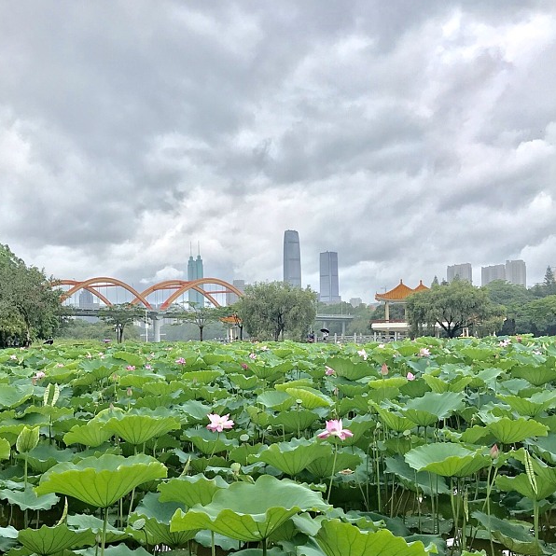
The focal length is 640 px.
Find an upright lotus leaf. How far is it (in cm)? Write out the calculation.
Pixel: (251, 509)
Edges: (171, 524), (320, 494)
Span in pixels = √((320 − 171)² + (524 − 494)²) = 152 px
Real span ≈ 53.3 cm
Distance from the camera = focal length × real span / span in pixels = 640 × 53.3 / 152 = 224.4 cm
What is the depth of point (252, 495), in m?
2.42
